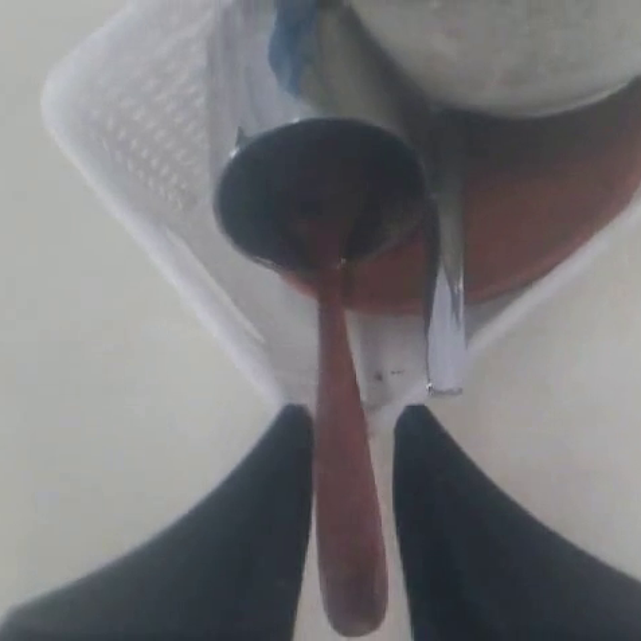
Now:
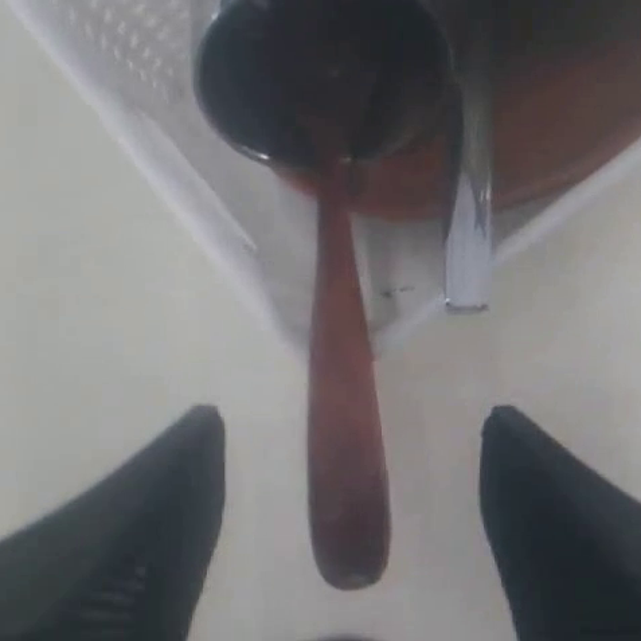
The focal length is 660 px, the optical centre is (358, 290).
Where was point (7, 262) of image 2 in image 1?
[42, 360]
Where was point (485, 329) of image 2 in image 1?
[467, 406]
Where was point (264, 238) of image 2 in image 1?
[270, 331]
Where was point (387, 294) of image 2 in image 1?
[379, 377]
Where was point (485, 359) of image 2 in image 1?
[468, 433]
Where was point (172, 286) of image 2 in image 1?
[189, 377]
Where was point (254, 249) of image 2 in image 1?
[262, 341]
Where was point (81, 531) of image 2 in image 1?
on the gripper
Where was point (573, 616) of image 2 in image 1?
on the gripper
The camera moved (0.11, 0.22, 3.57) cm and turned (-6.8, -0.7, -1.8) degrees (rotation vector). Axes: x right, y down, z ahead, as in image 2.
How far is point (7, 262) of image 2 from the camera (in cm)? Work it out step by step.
In image 1: (42, 360)
Lens distortion: small
With the camera's turn undone = (42, 360) rotated by (6.8, 0.7, 1.8) degrees = (52, 272)
Shift in x = 52 - 7 = 45 px
Pixels from centre = 52 - 358 = -306 px
Depth = (focal length × move right - pixels from centre × move ahead) / shift = (660 × 0.11 - (-306) × 3.57) / 45 = (72.6 - (-1092.42)) / 45 = 1165.02 / 45 = 25.9 cm
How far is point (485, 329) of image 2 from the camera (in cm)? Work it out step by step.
In image 1: (467, 406)
Lens distortion: small
With the camera's turn undone = (467, 406) rotated by (6.8, 0.7, 1.8) degrees = (471, 330)
Shift in x = 471 - 485 = -14 px
Pixels from centre = 471 - 358 = 113 px
Depth = (focal length × move right - pixels from centre × move ahead) / shift = (660 × 0.11 - 113 × 3.57) / (-14) = (72.6 - 403.41) / (-14) = -330.81 / (-14) = 23.6 cm
